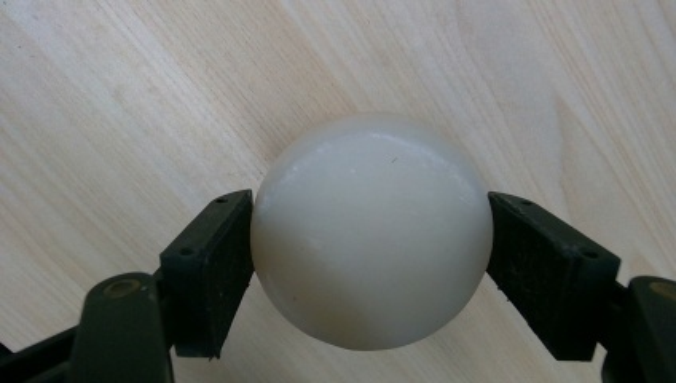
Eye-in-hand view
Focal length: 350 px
Operator: Is the round white soap bar at pixel (x=372, y=224) small enough across to fit a 3 centimetres opening? (yes/no)
Robot: No
Operator: From where this photo was taken, how far away is the round white soap bar at pixel (x=372, y=224)? Use cm. No need to be exact.
Robot: 8 centimetres
